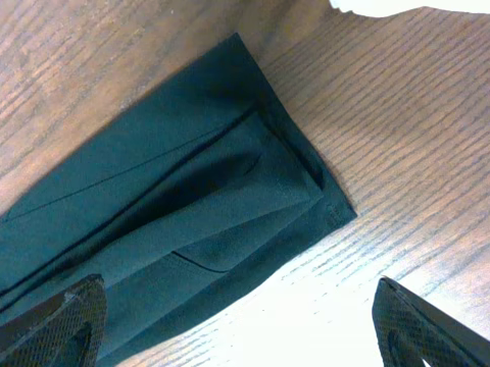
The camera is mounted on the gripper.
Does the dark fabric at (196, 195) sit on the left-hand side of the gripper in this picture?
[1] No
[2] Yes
2
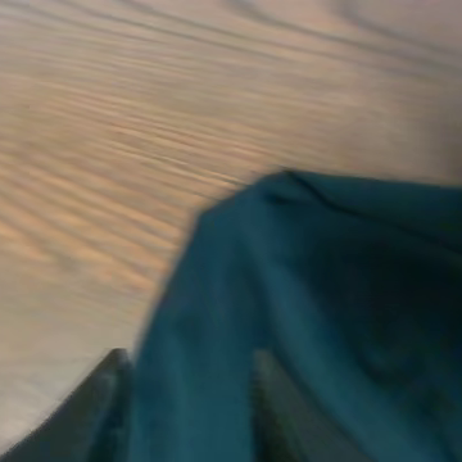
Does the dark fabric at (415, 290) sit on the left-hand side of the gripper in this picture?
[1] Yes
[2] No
2
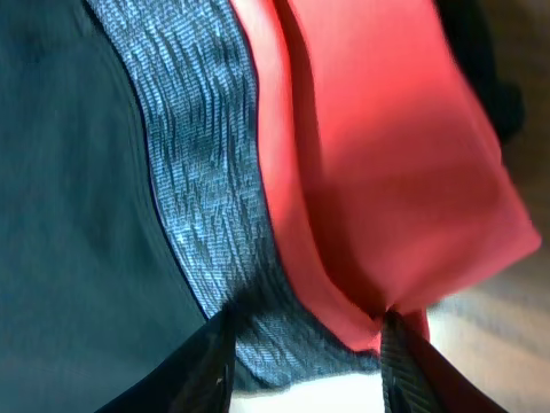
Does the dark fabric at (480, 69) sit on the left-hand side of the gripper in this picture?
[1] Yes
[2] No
2
